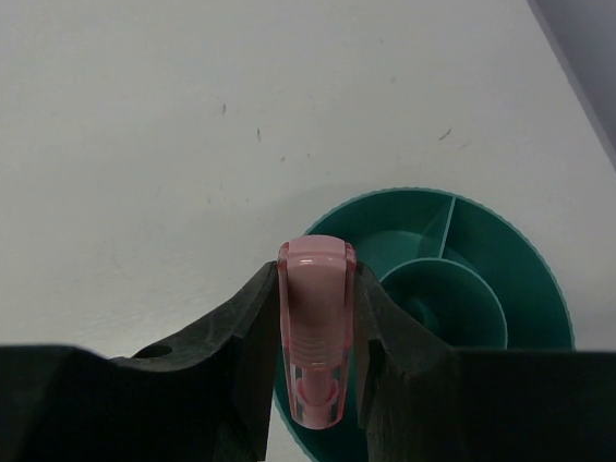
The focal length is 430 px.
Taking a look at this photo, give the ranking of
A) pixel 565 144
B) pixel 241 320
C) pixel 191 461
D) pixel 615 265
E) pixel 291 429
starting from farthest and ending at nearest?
pixel 565 144
pixel 615 265
pixel 291 429
pixel 241 320
pixel 191 461

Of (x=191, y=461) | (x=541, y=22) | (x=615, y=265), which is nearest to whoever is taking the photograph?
(x=191, y=461)

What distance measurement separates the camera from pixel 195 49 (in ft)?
1.19

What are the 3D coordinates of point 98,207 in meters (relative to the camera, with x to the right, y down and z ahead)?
(-0.154, -0.017, 0.322)

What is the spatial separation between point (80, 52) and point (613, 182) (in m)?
0.45

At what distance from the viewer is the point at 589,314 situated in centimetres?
29.2

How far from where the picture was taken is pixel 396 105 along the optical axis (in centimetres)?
34.5

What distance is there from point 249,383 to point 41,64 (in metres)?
0.38

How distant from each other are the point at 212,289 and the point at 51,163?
6.32 inches

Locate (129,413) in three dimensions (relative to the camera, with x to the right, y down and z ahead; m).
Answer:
(-0.019, 0.019, 0.046)

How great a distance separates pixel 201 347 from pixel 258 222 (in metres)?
0.24

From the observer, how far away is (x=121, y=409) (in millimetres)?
44

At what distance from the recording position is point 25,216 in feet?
1.05

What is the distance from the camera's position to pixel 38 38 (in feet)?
1.21

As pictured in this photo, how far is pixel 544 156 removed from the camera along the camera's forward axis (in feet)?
1.08

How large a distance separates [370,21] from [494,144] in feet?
0.51

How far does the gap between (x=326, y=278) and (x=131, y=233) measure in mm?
221

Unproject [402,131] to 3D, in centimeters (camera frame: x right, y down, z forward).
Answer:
(7.6, -8.0, 33.7)

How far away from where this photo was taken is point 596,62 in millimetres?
363

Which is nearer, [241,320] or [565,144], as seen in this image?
[241,320]

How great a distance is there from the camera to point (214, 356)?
7.1cm

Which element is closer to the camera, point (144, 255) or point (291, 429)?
point (291, 429)

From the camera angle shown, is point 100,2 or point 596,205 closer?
point 596,205
